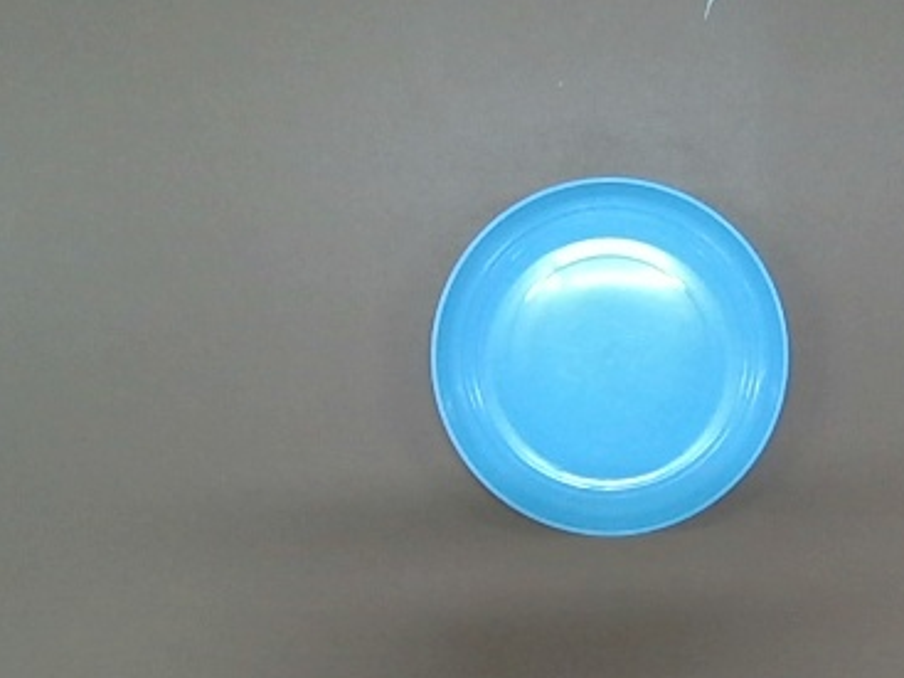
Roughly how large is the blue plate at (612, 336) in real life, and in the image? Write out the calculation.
Real size ≈ 19.7 cm
Edge pixels: (609, 178), (609, 533)
Apparent size = 533 - 178 = 355 px
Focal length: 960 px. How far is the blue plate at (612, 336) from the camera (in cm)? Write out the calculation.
Distance = focal length * real size / apparent size = 960 * 19.7 / 355 = 53.3 cm
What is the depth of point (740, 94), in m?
0.529
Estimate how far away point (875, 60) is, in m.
0.528
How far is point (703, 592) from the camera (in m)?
0.572
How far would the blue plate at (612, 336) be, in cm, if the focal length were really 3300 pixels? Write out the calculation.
Distance = focal length * real size / apparent size = 3300 * 19.7 / 355 = 183.1 cm
